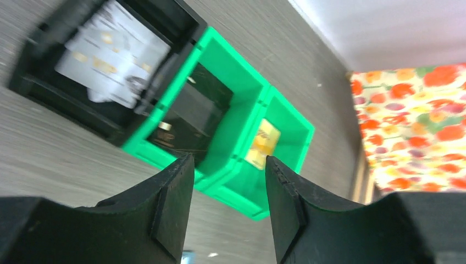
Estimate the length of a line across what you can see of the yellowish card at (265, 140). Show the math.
Actual span ≈ 8.1 cm
Endpoints: (254, 165), (272, 125)
Span in the image = √((272 − 254)² + (165 − 125)²) = 44 px
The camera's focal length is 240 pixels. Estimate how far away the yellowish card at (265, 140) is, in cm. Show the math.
Distance from the camera = focal length × actual span / span in the image = 240 × 8.1 / 44 = 44.2 cm
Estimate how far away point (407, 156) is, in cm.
52.8
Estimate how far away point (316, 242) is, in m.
0.060
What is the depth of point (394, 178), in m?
0.587
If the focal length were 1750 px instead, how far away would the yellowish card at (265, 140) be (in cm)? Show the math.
Distance from the camera = focal length × actual span / span in the image = 1750 × 8.1 / 44 = 322.2 cm
